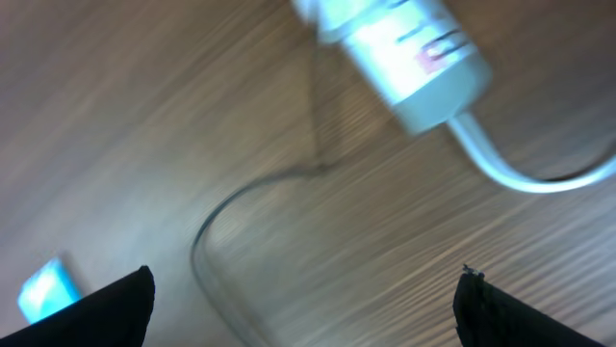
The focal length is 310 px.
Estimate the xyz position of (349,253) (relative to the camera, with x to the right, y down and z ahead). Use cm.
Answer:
(4.1, 7.2, 28.2)

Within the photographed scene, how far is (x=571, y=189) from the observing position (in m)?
0.246

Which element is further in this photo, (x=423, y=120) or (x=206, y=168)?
(x=206, y=168)

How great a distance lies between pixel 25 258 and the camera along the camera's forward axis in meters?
0.354

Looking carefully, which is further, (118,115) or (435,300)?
(118,115)

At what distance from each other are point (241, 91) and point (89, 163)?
188mm

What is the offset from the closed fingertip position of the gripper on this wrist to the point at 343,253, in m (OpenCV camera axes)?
(0.035, 0.038, 0.188)

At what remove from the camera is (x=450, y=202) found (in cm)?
26.4

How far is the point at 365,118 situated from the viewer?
277 millimetres

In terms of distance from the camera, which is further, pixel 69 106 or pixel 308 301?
pixel 69 106

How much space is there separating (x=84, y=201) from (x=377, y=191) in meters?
0.311

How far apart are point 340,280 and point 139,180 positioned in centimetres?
22.7

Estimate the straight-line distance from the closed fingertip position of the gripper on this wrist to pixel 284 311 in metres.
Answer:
0.223

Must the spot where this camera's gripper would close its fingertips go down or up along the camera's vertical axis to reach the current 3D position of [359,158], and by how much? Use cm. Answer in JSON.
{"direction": "up", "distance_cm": 4.8}

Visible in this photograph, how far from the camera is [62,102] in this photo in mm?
341

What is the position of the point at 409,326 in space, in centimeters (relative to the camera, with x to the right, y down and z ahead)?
(9.2, 13.5, 27.3)

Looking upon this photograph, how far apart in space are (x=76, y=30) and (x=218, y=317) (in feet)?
1.117

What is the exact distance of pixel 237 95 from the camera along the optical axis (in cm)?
30.0

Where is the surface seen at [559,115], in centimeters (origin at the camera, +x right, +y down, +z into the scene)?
(20.4, -4.6, 24.7)

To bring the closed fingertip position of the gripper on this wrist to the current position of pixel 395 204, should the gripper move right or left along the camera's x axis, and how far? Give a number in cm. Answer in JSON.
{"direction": "right", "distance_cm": 7.9}

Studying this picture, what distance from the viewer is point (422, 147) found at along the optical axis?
268mm

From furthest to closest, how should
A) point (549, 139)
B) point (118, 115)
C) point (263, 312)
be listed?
point (118, 115) → point (263, 312) → point (549, 139)

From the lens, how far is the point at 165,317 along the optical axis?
0.320 meters

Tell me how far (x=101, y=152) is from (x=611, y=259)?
1.557ft

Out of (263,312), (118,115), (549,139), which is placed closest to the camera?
(549,139)

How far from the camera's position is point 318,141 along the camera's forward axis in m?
0.286

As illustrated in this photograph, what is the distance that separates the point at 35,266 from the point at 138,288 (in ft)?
1.243
